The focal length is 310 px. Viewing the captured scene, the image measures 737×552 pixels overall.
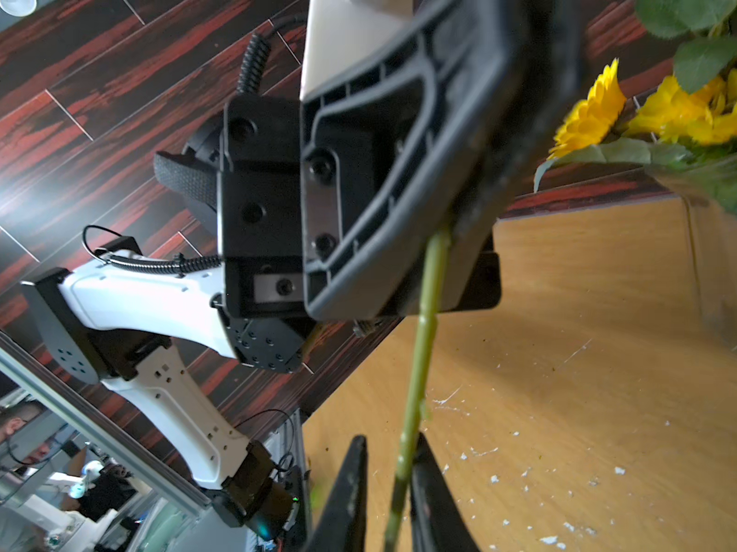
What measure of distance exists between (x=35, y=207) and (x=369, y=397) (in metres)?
0.768

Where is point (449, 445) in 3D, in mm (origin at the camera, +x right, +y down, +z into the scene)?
(108, 208, 403)

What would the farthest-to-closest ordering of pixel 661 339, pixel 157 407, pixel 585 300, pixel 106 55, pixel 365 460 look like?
pixel 106 55 > pixel 585 300 > pixel 157 407 > pixel 661 339 > pixel 365 460

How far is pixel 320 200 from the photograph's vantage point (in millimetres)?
98

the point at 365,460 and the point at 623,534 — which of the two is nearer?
the point at 365,460

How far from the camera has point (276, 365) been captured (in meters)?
0.248

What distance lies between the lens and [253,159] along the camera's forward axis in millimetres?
104

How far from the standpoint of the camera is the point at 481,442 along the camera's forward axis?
37.5 centimetres

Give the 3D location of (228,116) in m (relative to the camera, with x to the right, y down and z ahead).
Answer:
(-0.045, -0.048, 0.101)

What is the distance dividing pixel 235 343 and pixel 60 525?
1377 mm

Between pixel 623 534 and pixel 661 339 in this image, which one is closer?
pixel 623 534

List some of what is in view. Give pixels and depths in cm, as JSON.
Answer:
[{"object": "vase", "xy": [722, 267], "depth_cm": 23.0}]

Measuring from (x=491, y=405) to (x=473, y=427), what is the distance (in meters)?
0.037

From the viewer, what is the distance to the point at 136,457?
0.699 metres

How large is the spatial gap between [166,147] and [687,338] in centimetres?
93.0

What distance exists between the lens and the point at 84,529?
1.076 meters

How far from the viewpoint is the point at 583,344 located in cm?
37.8

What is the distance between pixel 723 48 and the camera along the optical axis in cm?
17.8
